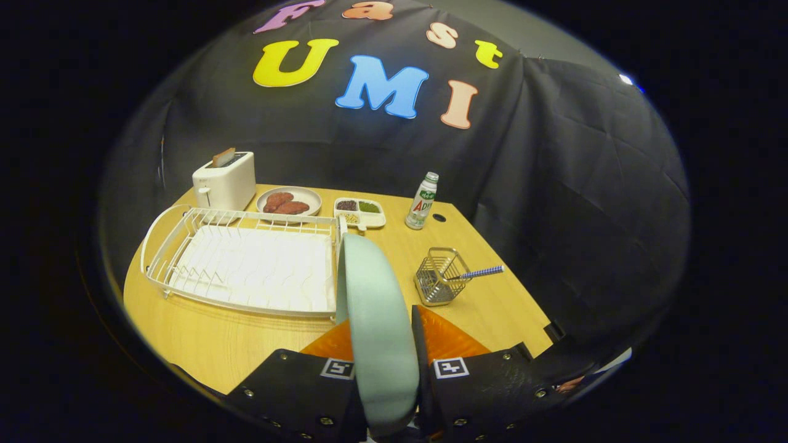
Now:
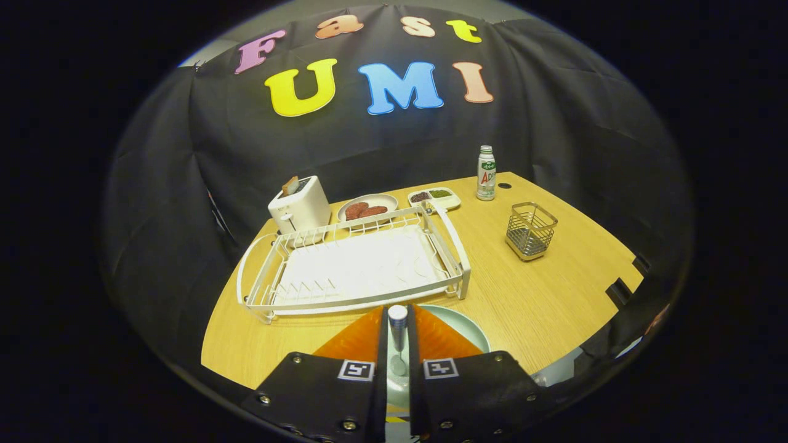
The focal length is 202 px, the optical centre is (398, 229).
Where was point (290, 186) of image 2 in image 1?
[222, 157]
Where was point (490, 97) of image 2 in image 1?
[467, 124]
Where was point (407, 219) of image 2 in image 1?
[318, 228]
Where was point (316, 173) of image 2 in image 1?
[256, 150]
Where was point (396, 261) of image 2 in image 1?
[288, 271]
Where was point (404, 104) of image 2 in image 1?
[374, 105]
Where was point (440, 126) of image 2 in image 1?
[399, 138]
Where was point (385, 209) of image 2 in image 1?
[306, 208]
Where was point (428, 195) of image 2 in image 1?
[356, 206]
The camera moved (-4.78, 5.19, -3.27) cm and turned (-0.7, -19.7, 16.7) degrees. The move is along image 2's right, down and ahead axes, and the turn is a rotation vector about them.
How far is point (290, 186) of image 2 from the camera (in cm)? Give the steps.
Match in image 1: (222, 157)
Lens distortion: too large to triangulate
Depth ≈ 53.5 cm
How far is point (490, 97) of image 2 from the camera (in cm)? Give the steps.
Match in image 1: (467, 124)
Lens distortion: too large to triangulate
Depth ≈ 74.0 cm
